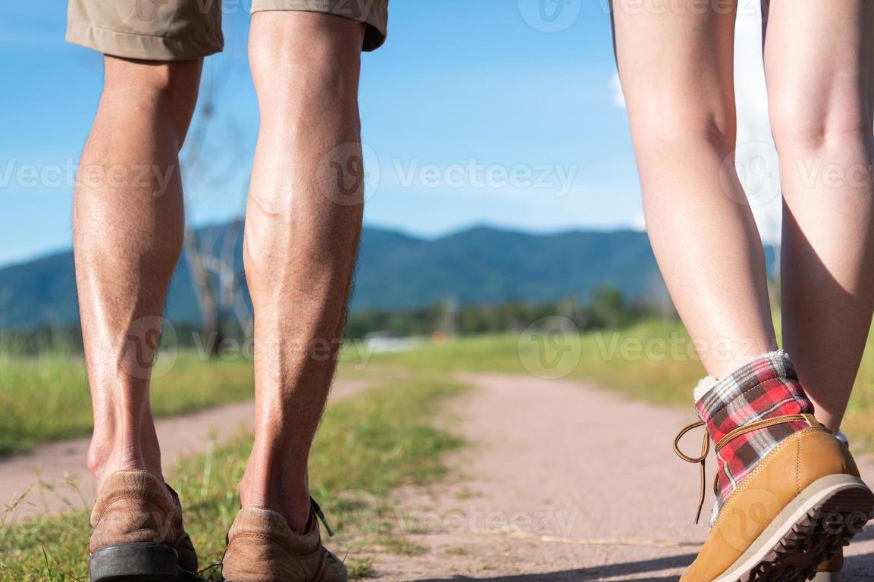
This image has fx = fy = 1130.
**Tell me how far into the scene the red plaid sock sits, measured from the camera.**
approx. 33.8 inches

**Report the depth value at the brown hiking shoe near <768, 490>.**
approx. 32.2 inches

